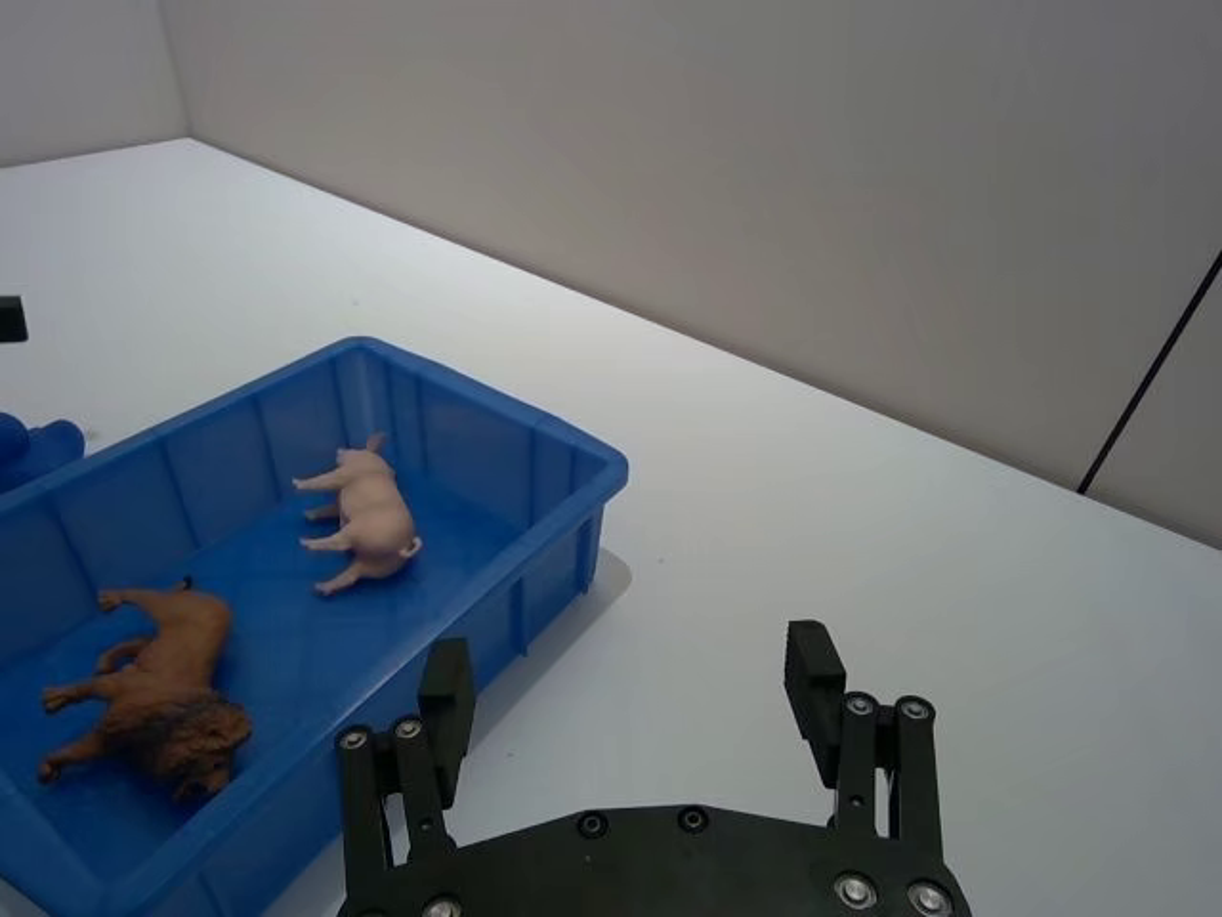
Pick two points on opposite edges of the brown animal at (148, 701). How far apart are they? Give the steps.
Real size ≈ 7.2 cm
Endpoints: (140, 771), (162, 591)
Apparent size = √((162 - 140)² + (771 - 591)²) = 181 px
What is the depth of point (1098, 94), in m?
0.37
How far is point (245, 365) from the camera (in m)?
0.51
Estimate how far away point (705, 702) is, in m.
0.32
